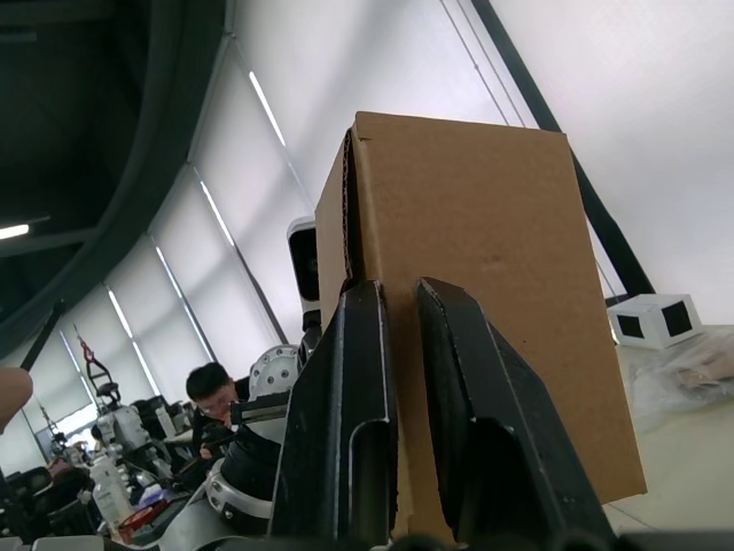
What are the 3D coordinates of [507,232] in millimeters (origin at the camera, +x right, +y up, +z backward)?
(37, 11, -118)

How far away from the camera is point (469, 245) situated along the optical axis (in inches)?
4.48

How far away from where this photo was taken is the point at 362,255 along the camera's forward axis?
0.109 metres

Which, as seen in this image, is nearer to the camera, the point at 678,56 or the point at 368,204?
the point at 368,204

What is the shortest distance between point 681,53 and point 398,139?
3.102ft

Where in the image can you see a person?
(216, 389)

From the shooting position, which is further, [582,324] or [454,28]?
[454,28]

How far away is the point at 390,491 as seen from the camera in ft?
0.215

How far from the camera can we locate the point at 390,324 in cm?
9.9

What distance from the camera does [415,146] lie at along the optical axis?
11.6 centimetres

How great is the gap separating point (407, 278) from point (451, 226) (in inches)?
0.76

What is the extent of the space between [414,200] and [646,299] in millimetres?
797

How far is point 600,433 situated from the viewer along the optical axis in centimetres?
11.3

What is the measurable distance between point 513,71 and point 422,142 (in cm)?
110.7

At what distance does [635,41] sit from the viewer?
33.07 inches

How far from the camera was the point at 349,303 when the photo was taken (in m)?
0.083

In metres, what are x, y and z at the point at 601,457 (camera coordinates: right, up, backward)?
(0.059, -0.046, -0.111)
